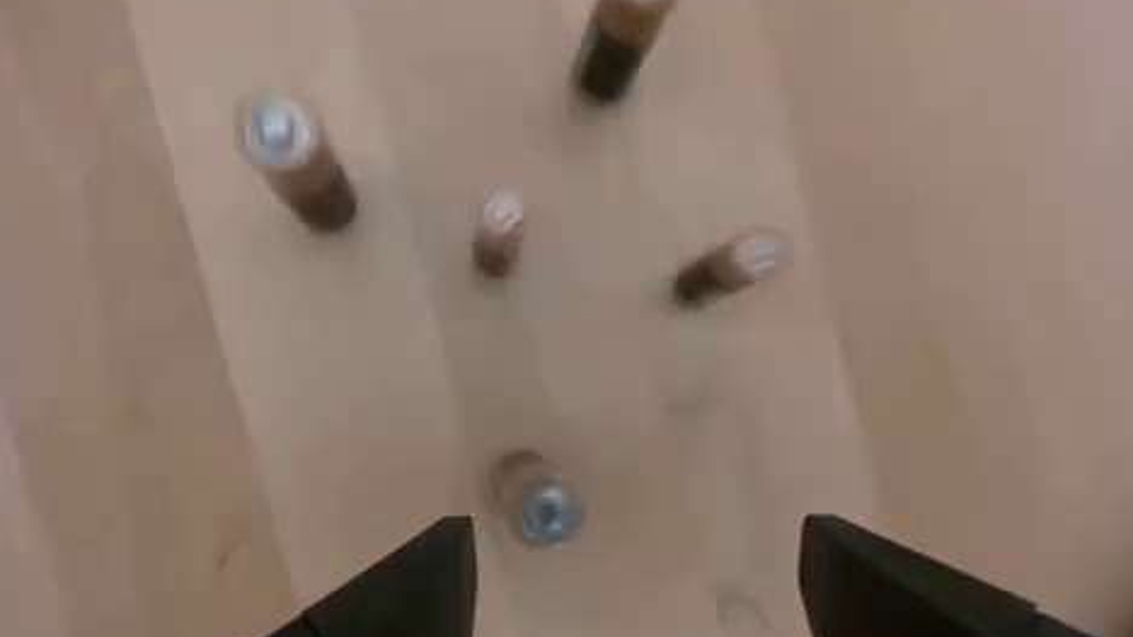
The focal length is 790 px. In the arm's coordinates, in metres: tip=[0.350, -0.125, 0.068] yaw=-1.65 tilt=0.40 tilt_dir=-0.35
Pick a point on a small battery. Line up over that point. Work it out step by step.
Small battery: pixel (742, 270)
Spot straight below the gripper: (574, 498)
Error right in the picture ≈ 0.030 m
Error up in the picture ≈ 0.049 m
Picture right, in the arm's axes = (cos(yaw), sin(yaw)) = (cos(-1.65), sin(-1.65)) = (-0.079, -0.997)
Picture up, in the arm's axes = (-sin(yaw), cos(yaw)) = (0.997, -0.079)
Move = error right × picture right + error up × picture up = 0.030 × (-0.079, -0.997) + 0.049 × (0.997, -0.079) = (0.046, -0.034) m
Target = tip + move = (0.350, -0.125) + (0.046, -0.034) = (0.396, -0.159) m
Length of the move = √(0.046² + (-0.034)²) = 0.057 m
Lined up before the move (within 0.02 m)? 0.057 ≥ 0.02, so no
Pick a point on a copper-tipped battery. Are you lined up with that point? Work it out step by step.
Copper-tipped battery: pixel (284, 141)
Spot straight below the gripper: (574, 498)
Error right in the picture ≈ -0.056 m
Error up in the picture ≈ 0.065 m
Picture right, in the arm's axes = (cos(yaw), sin(yaw)) = (cos(-1.65), sin(-1.65)) = (-0.079, -0.997)
Picture up, in the arm's axes = (-sin(yaw), cos(yaw)) = (0.997, -0.079)
Move = error right × picture right + error up × picture up = -0.056 × (-0.079, -0.997) + 0.065 × (0.997, -0.079) = (0.069, 0.051) m
Target = tip + move = (0.350, -0.125) + (0.069, 0.051) = (0.419, -0.074) m
Length of the move = √(0.069² + 0.051²) = 0.086 m
Lined up (within 0.02 m)? 0.086 ≥ 0.02, so no
